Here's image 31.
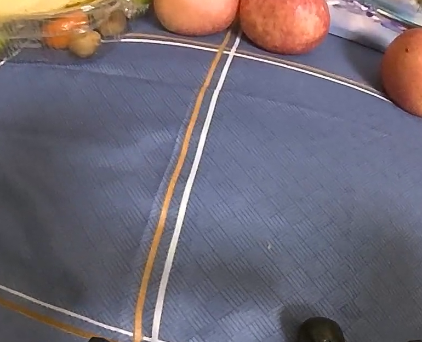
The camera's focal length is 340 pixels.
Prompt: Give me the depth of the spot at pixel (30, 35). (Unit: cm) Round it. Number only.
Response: 25

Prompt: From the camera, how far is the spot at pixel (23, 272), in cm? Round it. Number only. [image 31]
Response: 16

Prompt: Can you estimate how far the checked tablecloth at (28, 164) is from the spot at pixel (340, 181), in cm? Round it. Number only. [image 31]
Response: 20

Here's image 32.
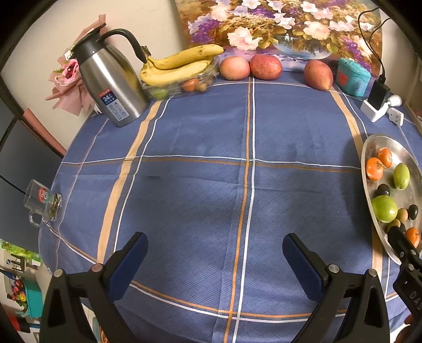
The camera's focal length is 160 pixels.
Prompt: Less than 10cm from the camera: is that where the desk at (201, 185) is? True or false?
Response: False

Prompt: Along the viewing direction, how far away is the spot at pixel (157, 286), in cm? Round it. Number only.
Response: 18

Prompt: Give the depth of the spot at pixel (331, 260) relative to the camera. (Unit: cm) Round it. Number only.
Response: 15

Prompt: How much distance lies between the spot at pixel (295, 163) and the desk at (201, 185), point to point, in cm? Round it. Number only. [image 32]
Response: 14

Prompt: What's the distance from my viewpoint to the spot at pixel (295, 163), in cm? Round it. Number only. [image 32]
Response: 21

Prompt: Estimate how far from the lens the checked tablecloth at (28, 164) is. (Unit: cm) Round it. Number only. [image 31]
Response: 20

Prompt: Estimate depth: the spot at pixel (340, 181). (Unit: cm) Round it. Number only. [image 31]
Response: 21

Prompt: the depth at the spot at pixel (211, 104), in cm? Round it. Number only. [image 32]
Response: 31

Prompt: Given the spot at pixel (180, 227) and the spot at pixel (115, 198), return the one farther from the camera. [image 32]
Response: spot at pixel (115, 198)

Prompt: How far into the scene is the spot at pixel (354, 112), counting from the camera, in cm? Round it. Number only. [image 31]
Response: 25

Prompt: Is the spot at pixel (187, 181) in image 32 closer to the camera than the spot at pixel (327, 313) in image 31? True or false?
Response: False

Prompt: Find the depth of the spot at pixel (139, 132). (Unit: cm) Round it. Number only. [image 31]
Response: 22

